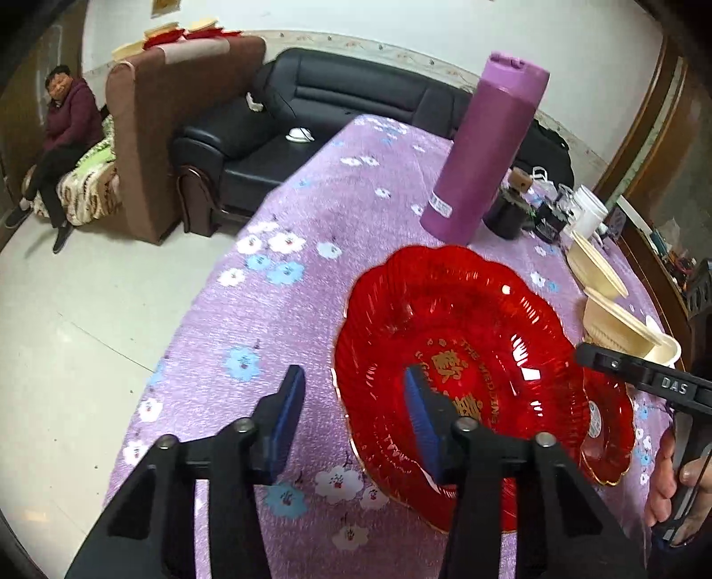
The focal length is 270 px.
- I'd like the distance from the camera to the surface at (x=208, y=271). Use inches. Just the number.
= 42.8
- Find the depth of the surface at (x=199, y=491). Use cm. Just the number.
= 10.2
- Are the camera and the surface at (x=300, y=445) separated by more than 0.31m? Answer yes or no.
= no
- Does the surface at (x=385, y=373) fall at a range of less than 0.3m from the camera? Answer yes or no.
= yes
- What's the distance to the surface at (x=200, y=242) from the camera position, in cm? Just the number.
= 116.5
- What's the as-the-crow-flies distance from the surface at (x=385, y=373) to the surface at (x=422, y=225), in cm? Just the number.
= 18.4
